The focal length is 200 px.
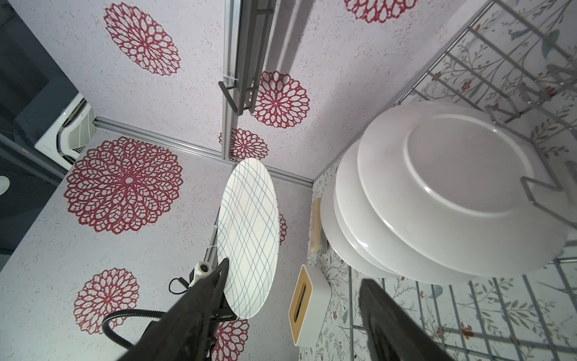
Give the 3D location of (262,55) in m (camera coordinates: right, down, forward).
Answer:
(-0.046, -0.217, 0.389)

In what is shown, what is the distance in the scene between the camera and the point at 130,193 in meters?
0.766

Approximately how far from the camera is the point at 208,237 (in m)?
0.785

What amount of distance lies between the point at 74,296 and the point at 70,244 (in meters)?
0.154

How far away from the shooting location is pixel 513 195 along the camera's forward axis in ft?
0.583

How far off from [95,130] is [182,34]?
0.637 m

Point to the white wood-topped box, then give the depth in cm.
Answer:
[313,307], 55.4 cm

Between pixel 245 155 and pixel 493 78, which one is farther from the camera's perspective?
pixel 245 155

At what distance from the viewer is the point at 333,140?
2.394 ft

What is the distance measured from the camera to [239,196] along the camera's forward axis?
40.2 centimetres

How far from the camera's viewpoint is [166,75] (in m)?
0.590

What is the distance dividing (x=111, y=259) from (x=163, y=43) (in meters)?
0.658

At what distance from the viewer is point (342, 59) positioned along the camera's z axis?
483mm

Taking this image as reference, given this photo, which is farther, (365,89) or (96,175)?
(96,175)

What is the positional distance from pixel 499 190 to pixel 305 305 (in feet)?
1.743

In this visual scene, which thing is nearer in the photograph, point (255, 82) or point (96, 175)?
point (255, 82)

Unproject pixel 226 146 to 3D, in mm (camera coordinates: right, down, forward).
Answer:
(-245, -110, 816)

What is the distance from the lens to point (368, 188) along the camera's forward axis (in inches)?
8.40
